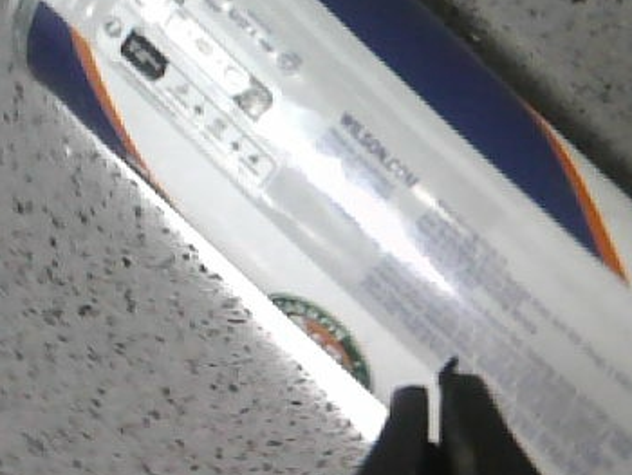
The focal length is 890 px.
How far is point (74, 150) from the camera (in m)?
0.25
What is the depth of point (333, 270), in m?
0.17
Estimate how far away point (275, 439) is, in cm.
24.7
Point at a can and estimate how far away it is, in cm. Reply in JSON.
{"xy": [199, 9], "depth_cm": 17.2}
